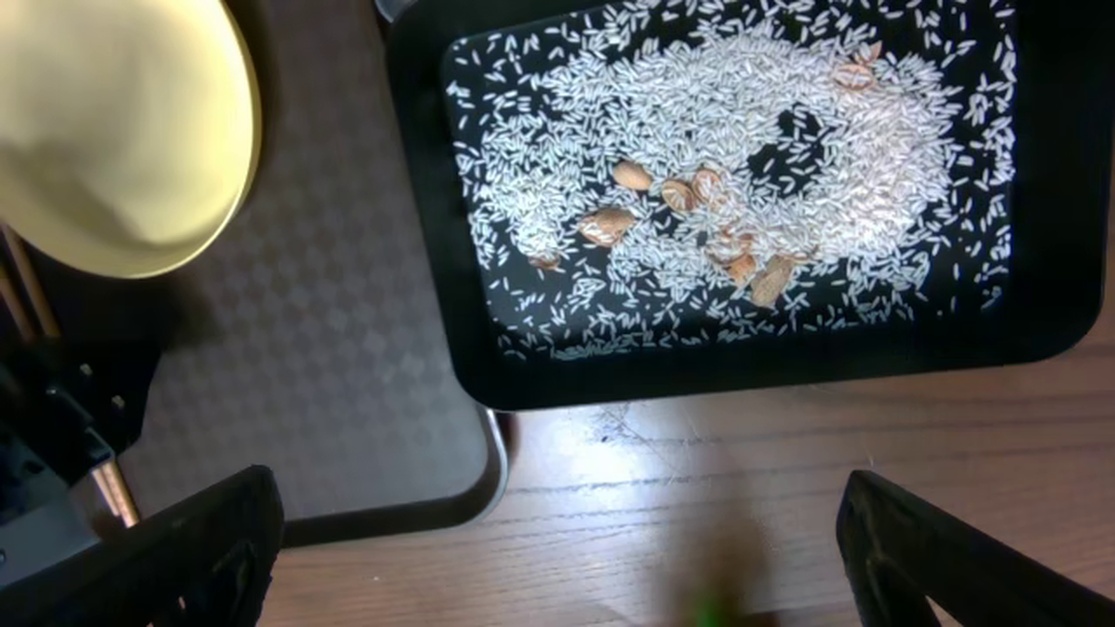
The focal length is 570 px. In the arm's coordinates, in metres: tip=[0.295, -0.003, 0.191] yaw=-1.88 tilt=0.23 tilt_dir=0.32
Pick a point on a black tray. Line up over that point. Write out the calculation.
Black tray: pixel (1042, 314)
Going straight down, the gripper lands at: (609, 286)
Gap right in the image ≈ 0.193 m
Gap up in the image ≈ -0.004 m
Image right, in the arm's axes = (cos(yaw), sin(yaw)) = (cos(-1.88), sin(-1.88)) = (-0.304, -0.953)
Image up, in the arm's axes = (-sin(yaw), cos(yaw)) = (0.953, -0.304)
Move = gap right × image right + gap up × image up = 0.193 × (-0.304, -0.953) + (-0.004) × (0.953, -0.304) = (-0.062, -0.183) m
New position = tip + move = (0.295, -0.003) + (-0.062, -0.183) = (0.233, -0.186) m
Length of the move = √((-0.062)² + (-0.183)²) = 0.193 m
Lined up to begin with (within 0.02 m)? 0.193 ≥ 0.02, so no
